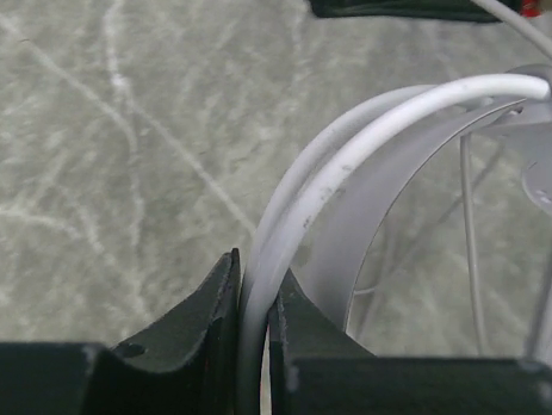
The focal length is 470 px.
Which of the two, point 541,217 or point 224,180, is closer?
point 224,180

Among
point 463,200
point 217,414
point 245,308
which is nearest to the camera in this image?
point 217,414

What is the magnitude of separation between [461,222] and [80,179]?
346 millimetres

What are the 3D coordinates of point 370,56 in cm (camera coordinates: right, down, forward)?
(9.7, -15.6, 48.3)

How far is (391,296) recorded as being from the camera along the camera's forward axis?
15.87 inches

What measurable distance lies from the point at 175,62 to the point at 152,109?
0.055 metres

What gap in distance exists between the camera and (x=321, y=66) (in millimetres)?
469

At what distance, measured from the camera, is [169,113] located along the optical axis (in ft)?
1.400

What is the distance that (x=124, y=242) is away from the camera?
1.258ft

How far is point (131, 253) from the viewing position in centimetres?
38.1

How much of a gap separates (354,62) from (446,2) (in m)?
0.296

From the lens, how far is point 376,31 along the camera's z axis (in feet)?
1.621

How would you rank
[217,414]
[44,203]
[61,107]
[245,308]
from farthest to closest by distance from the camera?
[61,107]
[44,203]
[245,308]
[217,414]

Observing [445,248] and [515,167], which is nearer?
[445,248]

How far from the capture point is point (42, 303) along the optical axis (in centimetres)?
35.9

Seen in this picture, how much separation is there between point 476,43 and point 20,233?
0.490 metres

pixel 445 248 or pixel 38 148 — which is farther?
pixel 445 248

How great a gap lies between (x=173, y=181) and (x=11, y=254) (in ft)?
0.459

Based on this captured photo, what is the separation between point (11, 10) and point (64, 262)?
9.94 inches

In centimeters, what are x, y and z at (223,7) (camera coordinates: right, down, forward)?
(-5.3, -20.3, 47.4)

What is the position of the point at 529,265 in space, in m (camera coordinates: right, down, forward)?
(0.238, 0.054, 0.433)

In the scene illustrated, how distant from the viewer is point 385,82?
475 millimetres

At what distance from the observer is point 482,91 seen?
0.420 ft
